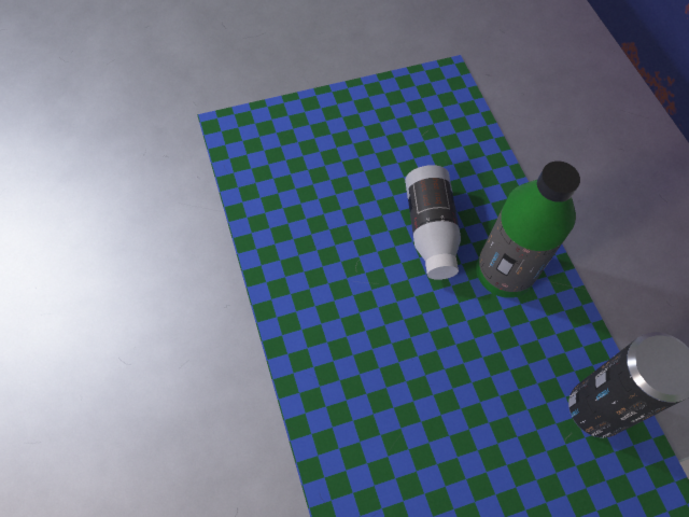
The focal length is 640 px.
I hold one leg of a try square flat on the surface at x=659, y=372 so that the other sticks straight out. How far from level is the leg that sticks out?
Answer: about 90°
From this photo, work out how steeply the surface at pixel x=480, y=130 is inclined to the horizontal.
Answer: about 0°
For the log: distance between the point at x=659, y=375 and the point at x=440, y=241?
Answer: about 226 mm
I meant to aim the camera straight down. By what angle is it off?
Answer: about 27°
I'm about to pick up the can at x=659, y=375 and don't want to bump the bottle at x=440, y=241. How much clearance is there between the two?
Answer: about 149 mm
